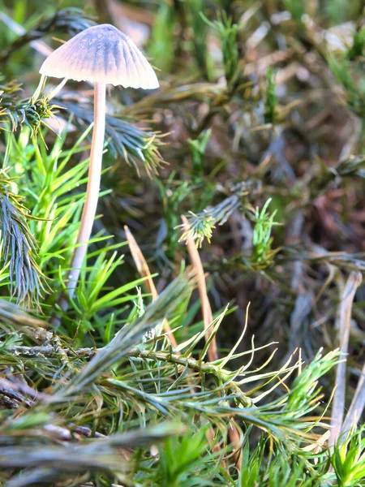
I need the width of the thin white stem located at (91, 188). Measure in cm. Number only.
0.2
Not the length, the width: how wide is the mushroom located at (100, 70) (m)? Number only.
0.017
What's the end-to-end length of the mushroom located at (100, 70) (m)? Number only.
0.043
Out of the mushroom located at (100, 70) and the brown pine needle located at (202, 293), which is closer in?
mushroom
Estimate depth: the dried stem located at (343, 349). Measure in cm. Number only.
13.9
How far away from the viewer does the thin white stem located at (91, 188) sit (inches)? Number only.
4.8
